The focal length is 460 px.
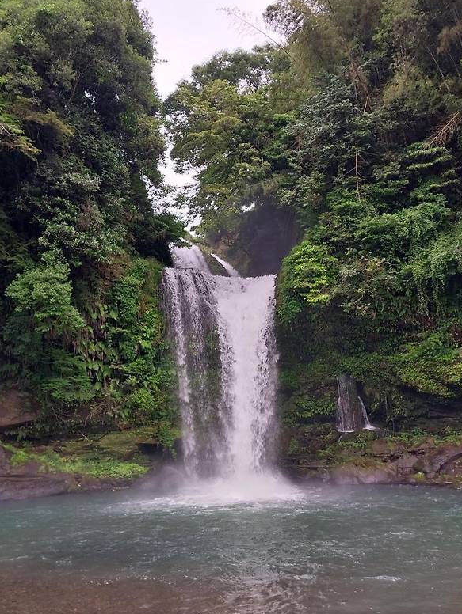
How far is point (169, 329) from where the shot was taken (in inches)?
640

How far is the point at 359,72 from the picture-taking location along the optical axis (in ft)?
60.2

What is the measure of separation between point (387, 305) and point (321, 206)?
15.8ft

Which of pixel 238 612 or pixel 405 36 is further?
pixel 405 36

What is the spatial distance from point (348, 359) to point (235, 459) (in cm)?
496

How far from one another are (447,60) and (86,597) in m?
19.6

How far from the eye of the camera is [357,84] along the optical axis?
60.9ft

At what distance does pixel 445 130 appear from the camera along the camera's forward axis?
52.7 ft

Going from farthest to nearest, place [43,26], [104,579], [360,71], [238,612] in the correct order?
[360,71], [43,26], [104,579], [238,612]

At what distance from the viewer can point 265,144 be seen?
70.0 ft

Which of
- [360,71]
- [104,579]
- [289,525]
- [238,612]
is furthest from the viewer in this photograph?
[360,71]

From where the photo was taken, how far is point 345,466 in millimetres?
13719

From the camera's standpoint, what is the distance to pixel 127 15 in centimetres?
1908

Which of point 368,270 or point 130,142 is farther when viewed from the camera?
point 130,142

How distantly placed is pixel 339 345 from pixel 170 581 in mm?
10541

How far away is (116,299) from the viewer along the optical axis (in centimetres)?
1549

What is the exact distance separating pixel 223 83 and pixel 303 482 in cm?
1858

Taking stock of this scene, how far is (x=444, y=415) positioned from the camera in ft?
45.9

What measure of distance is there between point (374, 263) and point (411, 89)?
292 inches

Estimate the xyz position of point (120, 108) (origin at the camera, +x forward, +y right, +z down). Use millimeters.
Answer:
(19050, -4581, -8236)

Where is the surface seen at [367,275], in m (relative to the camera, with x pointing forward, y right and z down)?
(14.49, 4.29, -0.98)

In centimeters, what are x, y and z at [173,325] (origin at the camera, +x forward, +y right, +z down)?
(1639, -206, 68)

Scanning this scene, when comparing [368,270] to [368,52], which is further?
[368,52]
